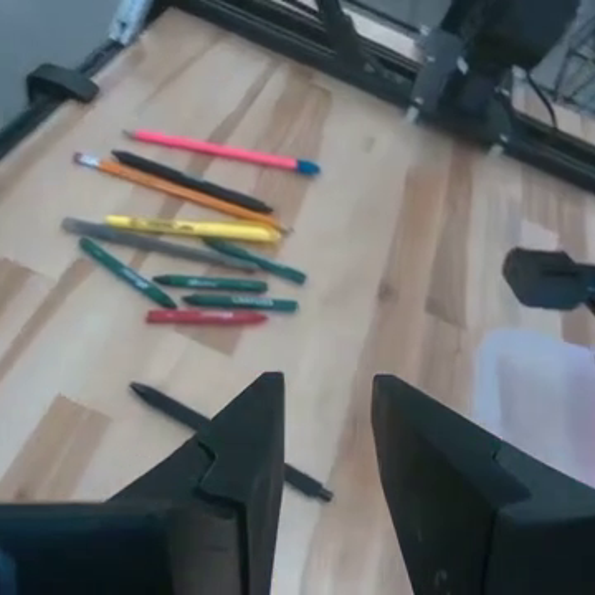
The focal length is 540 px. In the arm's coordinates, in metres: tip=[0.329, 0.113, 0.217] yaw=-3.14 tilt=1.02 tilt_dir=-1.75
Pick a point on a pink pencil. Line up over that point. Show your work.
Pink pencil: at (238, 154)
Going straight down, the gripper lands at: (177, 580)
Gap right in the image ≈ 0.015 m
Gap up in the image ≈ 0.354 m
Image right, in the arm's axes = (cos(yaw), sin(yaw)) = (cos(-3.14), sin(-3.14)) = (-1.000, -0.002)
Image up, in the arm's axes = (-sin(yaw), cos(yaw)) = (0.002, -1.000)
Move = gap right × image right + gap up × image up = 0.015 × (-1.000, -0.002) + 0.354 × (0.002, -1.000) = (-0.014, -0.354) m
Target = tip + move = (0.329, 0.113) + (-0.014, -0.354) = (0.315, -0.241) m
Length of the move = √((-0.014)² + (-0.354)²) = 0.354 m
Lined up before moving (within 0.02 m)? 0.354 ≥ 0.02, so no
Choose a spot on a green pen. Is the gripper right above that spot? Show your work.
Green pen: at (88, 247)
Going straight down, the gripper lands at: (177, 580)
Gap right in the image ≈ -0.091 m
Gap up in the image ≈ 0.215 m
Image right, in the arm's axes = (cos(yaw), sin(yaw)) = (cos(-3.14), sin(-3.14)) = (-1.000, -0.002)
Image up, in the arm's axes = (-sin(yaw), cos(yaw)) = (0.002, -1.000)
Move = gap right × image right + gap up × image up = -0.091 × (-1.000, -0.002) + 0.215 × (0.002, -1.000) = (0.091, -0.215) m
Target = tip + move = (0.329, 0.113) + (0.091, -0.215) = (0.420, -0.102) m
Length of the move = √(0.091² + (-0.215)²) = 0.233 m
Lined up (within 0.02 m)? 0.233 ≥ 0.02, so no
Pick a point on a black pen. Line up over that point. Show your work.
Black pen: at (133, 159)
Going straight down, the gripper lands at: (177, 580)
Gap right in the image ≈ -0.075 m
Gap up in the image ≈ 0.316 m
Image right, in the arm's axes = (cos(yaw), sin(yaw)) = (cos(-3.14), sin(-3.14)) = (-1.000, -0.002)
Image up, in the arm's axes = (-sin(yaw), cos(yaw)) = (0.002, -1.000)
Move = gap right × image right + gap up × image up = -0.075 × (-1.000, -0.002) + 0.316 × (0.002, -1.000) = (0.076, -0.316) m
Target = tip + move = (0.329, 0.113) + (0.076, -0.316) = (0.405, -0.203) m
Length of the move = √(0.076² + (-0.316)²) = 0.325 m
Lined up before moving (within 0.02 m)? 0.325 ≥ 0.02, so no
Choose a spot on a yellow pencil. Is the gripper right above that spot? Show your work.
Yellow pencil: at (250, 232)
Going straight down, the gripper lands at: (177, 580)
Gap right in the image ≈ 0.028 m
Gap up in the image ≈ 0.255 m
Image right, in the arm's axes = (cos(yaw), sin(yaw)) = (cos(-3.14), sin(-3.14)) = (-1.000, -0.002)
Image up, in the arm's axes = (-sin(yaw), cos(yaw)) = (0.002, -1.000)
Move = gap right × image right + gap up × image up = 0.028 × (-1.000, -0.002) + 0.255 × (0.002, -1.000) = (-0.027, -0.255) m
Target = tip + move = (0.329, 0.113) + (-0.027, -0.255) = (0.302, -0.142) m
Length of the move = √((-0.027)² + (-0.255)²) = 0.256 m
Lined up (within 0.02 m)? 0.256 ≥ 0.02, so no
